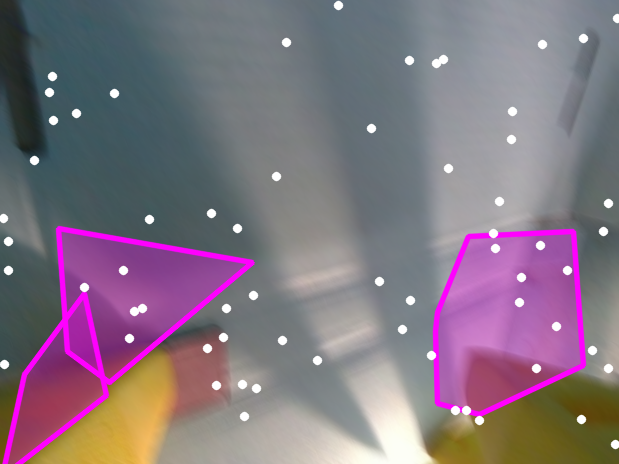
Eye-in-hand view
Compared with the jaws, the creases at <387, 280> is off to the right.
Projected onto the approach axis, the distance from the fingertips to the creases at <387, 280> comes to 1.8 inches.
